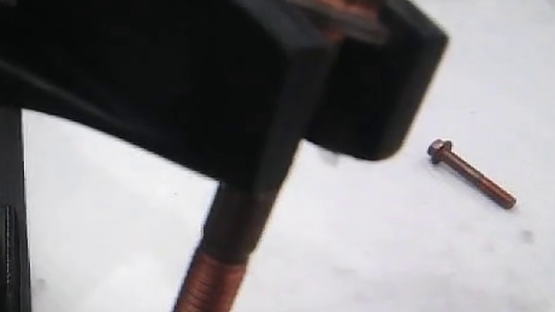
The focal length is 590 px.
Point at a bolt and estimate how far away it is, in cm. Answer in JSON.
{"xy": [441, 149], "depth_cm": 45.3}
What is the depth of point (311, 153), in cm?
48.2
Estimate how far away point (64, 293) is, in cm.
39.4
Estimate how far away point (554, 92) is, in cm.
51.8
